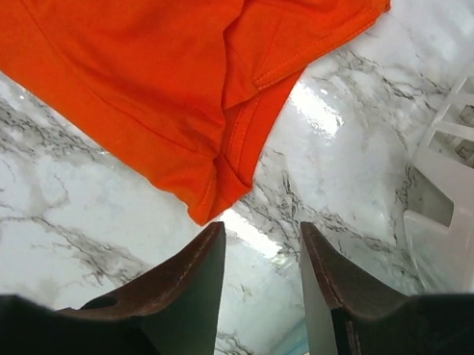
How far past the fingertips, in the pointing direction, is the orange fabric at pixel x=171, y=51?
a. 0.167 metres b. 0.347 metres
a
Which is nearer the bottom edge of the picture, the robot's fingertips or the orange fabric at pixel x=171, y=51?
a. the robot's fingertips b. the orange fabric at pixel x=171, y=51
a
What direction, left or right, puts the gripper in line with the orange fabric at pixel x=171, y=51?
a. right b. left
b
